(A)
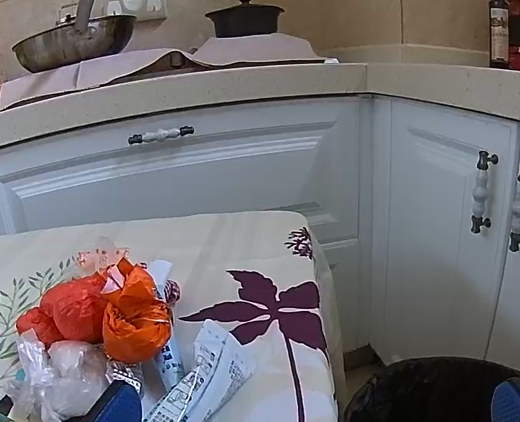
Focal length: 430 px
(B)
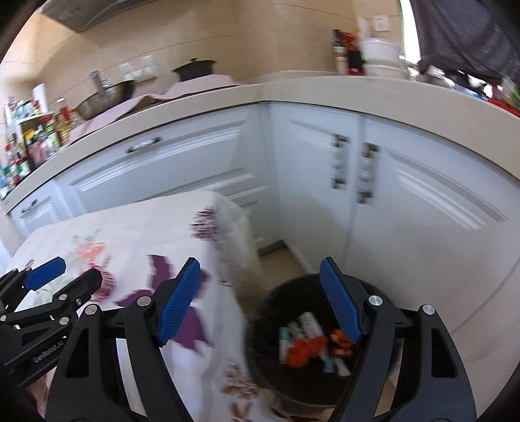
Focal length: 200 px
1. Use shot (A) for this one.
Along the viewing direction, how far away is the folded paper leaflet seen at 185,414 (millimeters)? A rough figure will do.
192
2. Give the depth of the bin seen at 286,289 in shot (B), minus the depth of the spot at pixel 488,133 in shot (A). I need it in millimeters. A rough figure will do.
-151
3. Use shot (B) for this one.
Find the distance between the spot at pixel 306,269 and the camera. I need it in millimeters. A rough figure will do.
798
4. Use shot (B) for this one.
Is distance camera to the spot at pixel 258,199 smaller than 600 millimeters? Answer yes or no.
no
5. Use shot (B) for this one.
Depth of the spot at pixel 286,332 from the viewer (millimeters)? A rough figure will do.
391
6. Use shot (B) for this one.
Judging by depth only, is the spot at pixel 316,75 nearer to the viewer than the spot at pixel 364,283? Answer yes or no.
no
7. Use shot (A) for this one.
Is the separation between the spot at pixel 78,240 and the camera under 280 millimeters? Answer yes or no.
no
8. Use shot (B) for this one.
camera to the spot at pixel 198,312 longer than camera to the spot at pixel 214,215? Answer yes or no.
no
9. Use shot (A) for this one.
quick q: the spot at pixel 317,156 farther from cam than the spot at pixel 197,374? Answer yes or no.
yes
